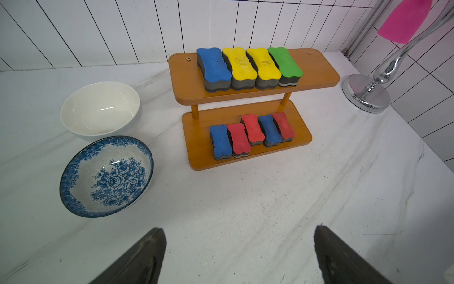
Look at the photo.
(1) To center the gripper on the blue eraser located at [214, 65], go left or right?
Solution: Left.
(2) find the forward offset of the blue-patterned bowl located at [105, 175] from the fingertips along the approach axis
[centimetres]
Solution: 15 centimeters.
(3) Right or left: which way to slide the gripper toward the blue-patterned bowl located at [105, 175]?
Solution: Left.
(4) What forward distance along the approach axis separates the fingertips from the blue eraser located at [214, 65]? [centimetres]
Solution: 18 centimeters.
(5) How much up-down offset separates the blue eraser located at [214, 65] from the TCP's approach line in the tool frame? [centimetres]
Solution: 8 centimeters up.
